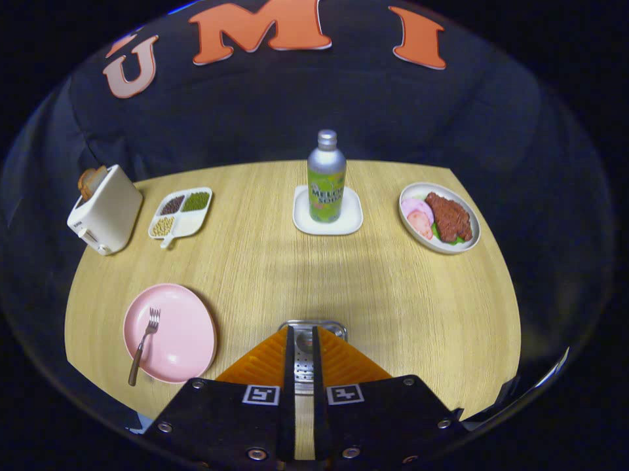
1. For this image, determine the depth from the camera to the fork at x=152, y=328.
~0.264 meters
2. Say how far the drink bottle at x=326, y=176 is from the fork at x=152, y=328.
~0.420 meters
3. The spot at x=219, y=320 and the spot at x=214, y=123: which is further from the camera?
the spot at x=214, y=123
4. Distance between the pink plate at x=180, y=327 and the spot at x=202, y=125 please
~0.632 meters
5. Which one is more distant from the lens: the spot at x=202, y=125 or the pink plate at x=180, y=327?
the spot at x=202, y=125
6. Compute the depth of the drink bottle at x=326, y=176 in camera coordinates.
~0.303 meters
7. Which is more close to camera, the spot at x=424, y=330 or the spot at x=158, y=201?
the spot at x=424, y=330
